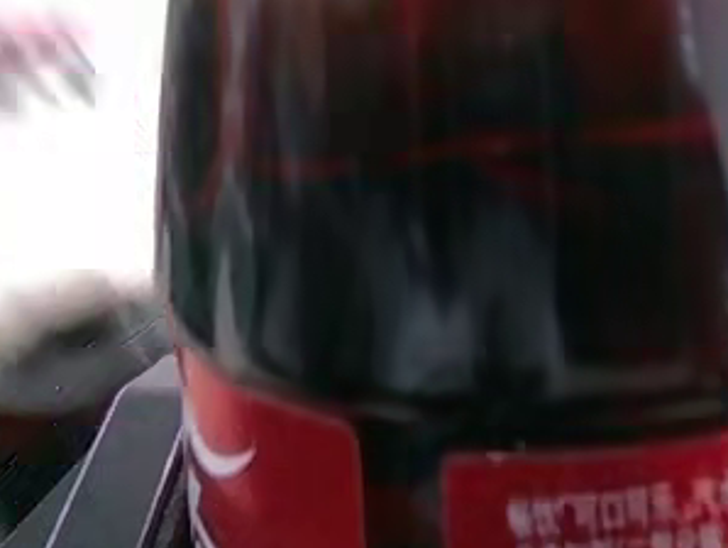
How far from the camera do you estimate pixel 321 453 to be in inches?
2.16

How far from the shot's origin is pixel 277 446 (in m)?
0.056

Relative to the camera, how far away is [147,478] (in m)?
0.069

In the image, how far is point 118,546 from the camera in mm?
64
